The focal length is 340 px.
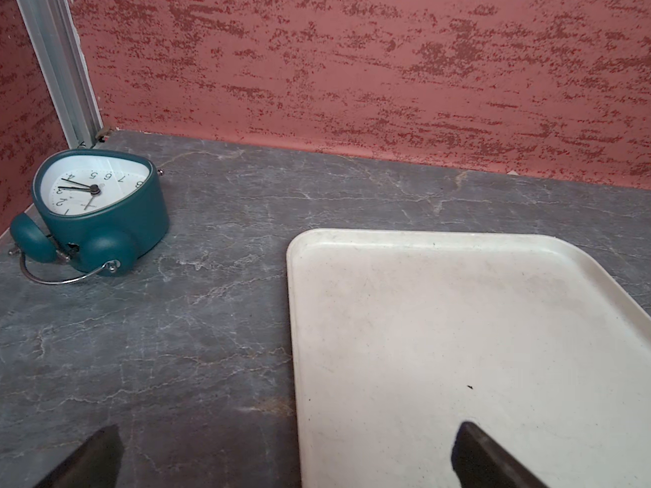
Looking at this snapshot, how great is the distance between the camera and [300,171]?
1.271ft

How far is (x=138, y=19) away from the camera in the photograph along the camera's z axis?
0.354m

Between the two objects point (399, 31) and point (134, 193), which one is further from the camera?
point (399, 31)

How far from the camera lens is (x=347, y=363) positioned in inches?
8.68

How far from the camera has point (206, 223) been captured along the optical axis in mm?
300

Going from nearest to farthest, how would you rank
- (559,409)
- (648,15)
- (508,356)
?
1. (559,409)
2. (508,356)
3. (648,15)

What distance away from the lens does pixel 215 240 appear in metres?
0.286

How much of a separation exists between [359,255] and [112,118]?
1.223ft

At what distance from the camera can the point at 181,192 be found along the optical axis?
1.072ft

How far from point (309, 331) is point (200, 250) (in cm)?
11.6

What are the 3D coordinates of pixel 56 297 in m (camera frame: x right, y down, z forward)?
(-0.193, 0.036, 0.220)

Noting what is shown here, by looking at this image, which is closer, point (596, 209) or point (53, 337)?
point (53, 337)

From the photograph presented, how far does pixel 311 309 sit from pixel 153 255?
135mm

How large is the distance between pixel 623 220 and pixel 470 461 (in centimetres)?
43.1

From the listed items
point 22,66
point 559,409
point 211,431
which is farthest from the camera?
point 22,66

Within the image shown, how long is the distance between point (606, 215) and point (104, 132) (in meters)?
0.604

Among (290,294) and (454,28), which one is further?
(454,28)

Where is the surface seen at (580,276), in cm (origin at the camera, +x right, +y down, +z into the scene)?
(21.9, 2.7, 32.1)

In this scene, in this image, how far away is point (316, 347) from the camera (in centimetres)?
22.5

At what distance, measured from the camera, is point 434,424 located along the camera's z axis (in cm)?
20.3

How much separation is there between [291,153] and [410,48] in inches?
6.57

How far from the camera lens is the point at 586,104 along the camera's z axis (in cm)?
43.1

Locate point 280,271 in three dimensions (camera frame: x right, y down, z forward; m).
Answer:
(-0.038, 0.022, 0.273)
